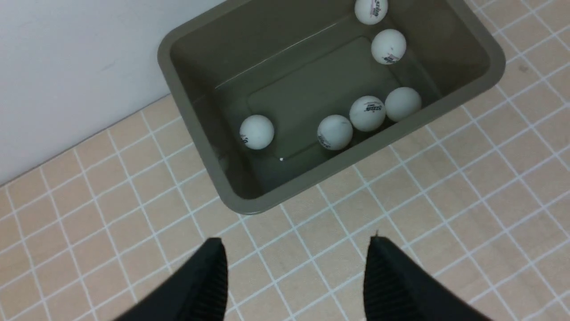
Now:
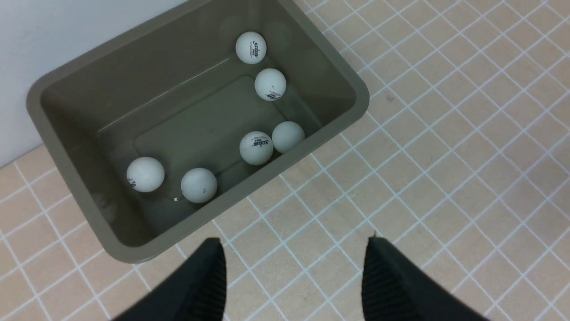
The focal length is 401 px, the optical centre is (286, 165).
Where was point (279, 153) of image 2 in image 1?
[392, 121]
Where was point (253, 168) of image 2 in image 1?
[362, 135]
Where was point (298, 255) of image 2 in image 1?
[401, 228]
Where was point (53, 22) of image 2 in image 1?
out of view
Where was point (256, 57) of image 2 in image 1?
[376, 17]
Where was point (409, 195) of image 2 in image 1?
[534, 178]
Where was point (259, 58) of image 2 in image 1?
[379, 18]
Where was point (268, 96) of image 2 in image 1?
[385, 59]
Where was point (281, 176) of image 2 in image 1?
[390, 146]
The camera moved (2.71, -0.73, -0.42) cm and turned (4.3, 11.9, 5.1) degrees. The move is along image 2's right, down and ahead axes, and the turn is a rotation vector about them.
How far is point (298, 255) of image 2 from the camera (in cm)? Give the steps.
Match in image 1: (401, 228)
Lens distortion: small
Without the rotation = (401, 228) rotated by (-4.3, -11.9, -5.1) degrees = (322, 250)
Disparity in x = 322 - 298 = 24 px
Pixels from centre = 322 - 286 = 36 px
Depth = (focal length * move right - pixels from centre * move ahead) / disparity = (401 * 2.71 - 36 * (-0.42)) / 24 = (1086.71 - (-15.12)) / 24 = 1101.83 / 24 = 45.9 cm
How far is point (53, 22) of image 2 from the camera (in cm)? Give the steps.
Match in image 1: out of view, so can't triangulate
Depth: about 38.2 cm
